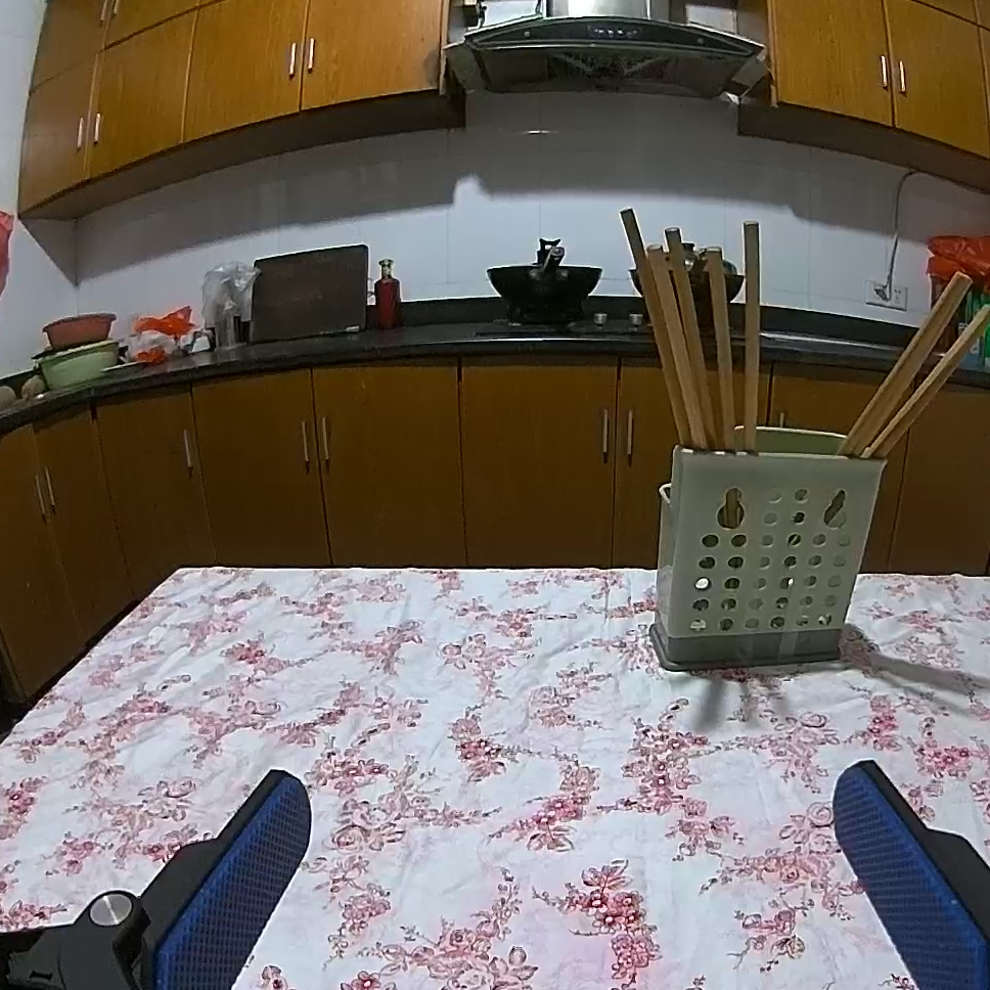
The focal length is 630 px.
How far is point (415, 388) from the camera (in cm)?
144.6
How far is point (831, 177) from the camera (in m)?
1.673
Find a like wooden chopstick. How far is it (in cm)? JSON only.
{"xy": [912, 358], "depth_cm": 29.6}
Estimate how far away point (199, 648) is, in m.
0.403
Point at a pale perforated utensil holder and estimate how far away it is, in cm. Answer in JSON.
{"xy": [765, 533], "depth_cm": 36.1}
